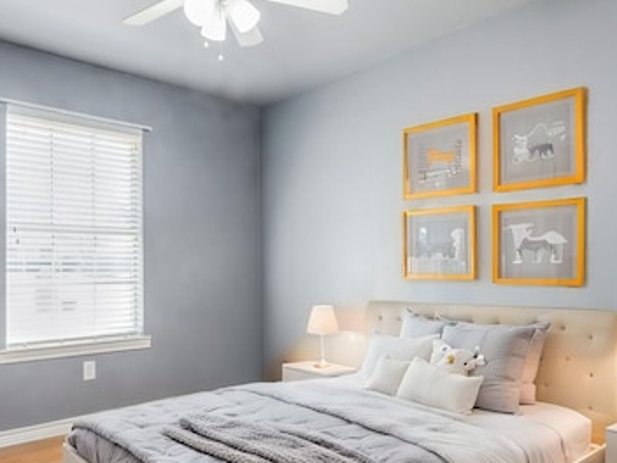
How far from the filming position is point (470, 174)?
3.44 metres

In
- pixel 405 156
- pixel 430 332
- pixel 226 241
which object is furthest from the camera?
pixel 226 241

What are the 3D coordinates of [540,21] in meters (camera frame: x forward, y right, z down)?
(3.19, 1.32, -1.19)

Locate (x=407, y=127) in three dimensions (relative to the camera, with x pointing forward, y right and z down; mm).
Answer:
(3841, 690, -728)

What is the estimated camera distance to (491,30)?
11.2 ft

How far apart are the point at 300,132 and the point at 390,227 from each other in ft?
4.28

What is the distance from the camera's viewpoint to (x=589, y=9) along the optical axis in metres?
3.00

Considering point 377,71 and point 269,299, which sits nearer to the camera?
point 377,71

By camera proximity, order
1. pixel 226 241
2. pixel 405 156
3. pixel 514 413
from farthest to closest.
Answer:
pixel 226 241 > pixel 405 156 > pixel 514 413

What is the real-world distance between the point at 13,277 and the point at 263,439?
2.40 metres

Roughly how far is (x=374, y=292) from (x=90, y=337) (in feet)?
7.13

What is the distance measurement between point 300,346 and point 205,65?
2436 mm

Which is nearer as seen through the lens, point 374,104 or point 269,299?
point 374,104

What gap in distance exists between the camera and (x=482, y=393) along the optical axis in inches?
105

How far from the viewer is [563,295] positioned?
119 inches

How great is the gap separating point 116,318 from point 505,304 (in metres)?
2.82

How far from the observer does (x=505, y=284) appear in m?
3.25

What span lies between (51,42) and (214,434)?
290 centimetres

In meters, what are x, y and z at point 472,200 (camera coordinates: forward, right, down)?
(3.45, 1.03, -0.19)

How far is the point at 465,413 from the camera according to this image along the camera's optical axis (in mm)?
2545

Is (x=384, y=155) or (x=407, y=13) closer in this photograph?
(x=407, y=13)

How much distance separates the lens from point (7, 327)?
3463 millimetres

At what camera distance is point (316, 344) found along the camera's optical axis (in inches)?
176
